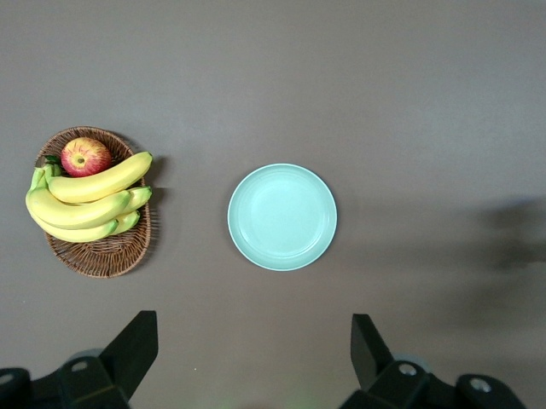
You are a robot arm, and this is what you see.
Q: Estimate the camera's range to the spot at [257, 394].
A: 684mm
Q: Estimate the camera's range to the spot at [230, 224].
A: 609mm
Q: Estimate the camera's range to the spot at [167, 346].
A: 674mm
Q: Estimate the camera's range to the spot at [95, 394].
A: 86mm
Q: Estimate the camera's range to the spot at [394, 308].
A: 647mm
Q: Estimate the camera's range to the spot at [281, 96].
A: 597mm
